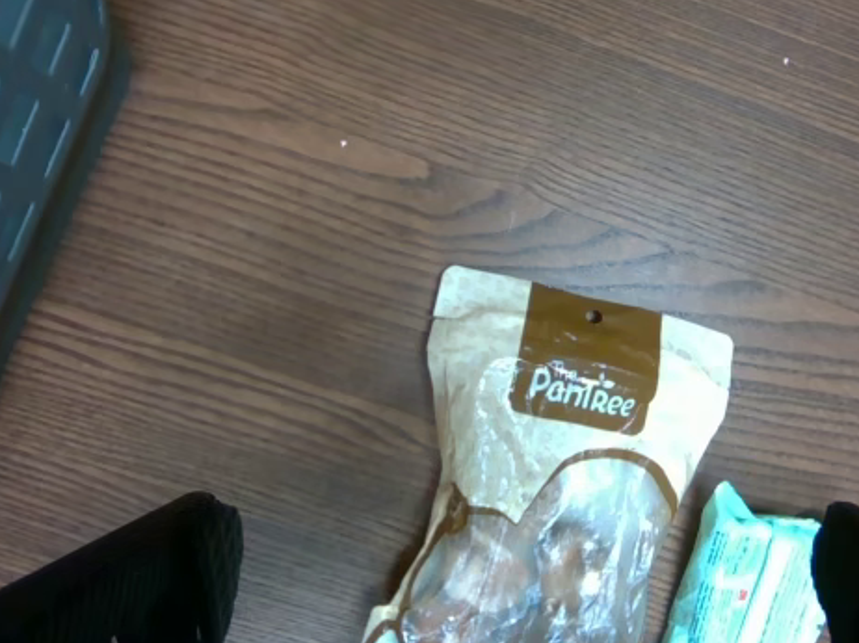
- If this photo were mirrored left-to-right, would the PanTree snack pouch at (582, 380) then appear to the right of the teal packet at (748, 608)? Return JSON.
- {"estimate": "yes"}
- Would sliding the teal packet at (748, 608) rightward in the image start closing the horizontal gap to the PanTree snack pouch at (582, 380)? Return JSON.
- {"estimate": "no"}
